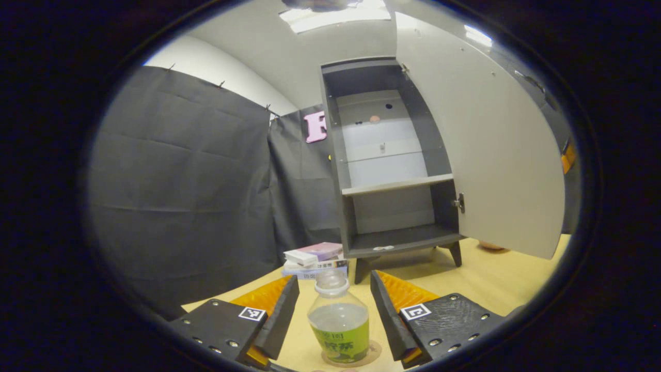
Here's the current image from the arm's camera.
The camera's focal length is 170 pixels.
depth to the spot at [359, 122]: 77.1 centimeters
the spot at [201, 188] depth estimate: 73.2 centimeters
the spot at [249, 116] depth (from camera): 117.5 centimeters
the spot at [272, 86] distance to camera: 218.4 centimeters
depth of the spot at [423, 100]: 45.7 centimeters
